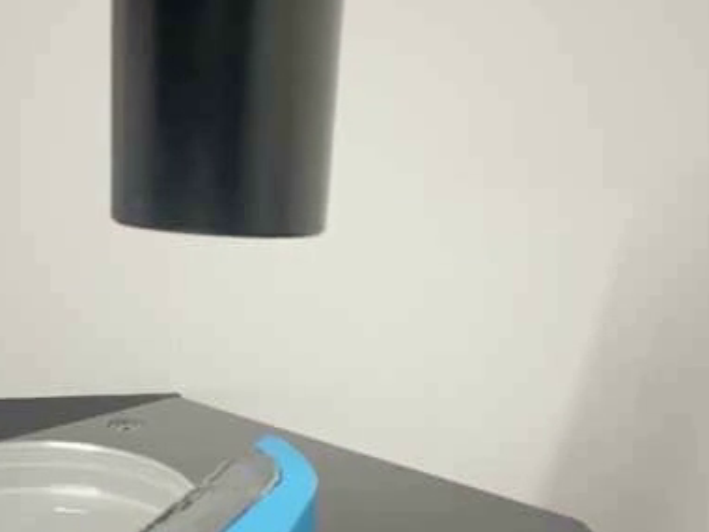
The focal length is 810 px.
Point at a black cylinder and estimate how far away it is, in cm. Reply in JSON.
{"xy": [226, 19], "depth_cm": 13.6}
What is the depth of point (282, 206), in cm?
14.7
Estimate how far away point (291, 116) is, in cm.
14.4
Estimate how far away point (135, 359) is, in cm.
54.1
